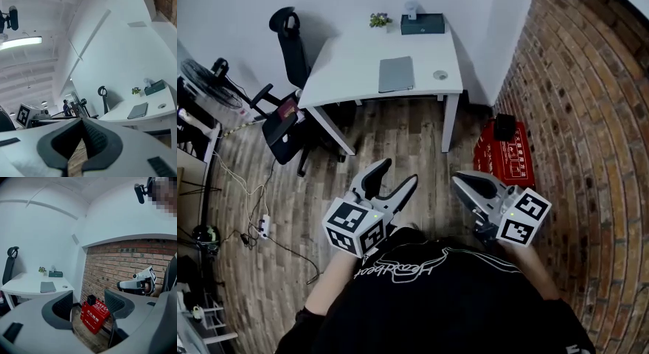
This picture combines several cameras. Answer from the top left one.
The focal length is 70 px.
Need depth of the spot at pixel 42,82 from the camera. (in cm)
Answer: About 381.3 cm from the camera.
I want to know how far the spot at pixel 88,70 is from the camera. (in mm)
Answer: Looks like 1635 mm.
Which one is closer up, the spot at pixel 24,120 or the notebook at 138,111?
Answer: Looks like the spot at pixel 24,120.
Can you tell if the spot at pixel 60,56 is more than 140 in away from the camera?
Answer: Nope.
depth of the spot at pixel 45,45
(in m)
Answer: Maybe 2.096 m.
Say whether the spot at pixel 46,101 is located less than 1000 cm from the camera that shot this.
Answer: Yep.
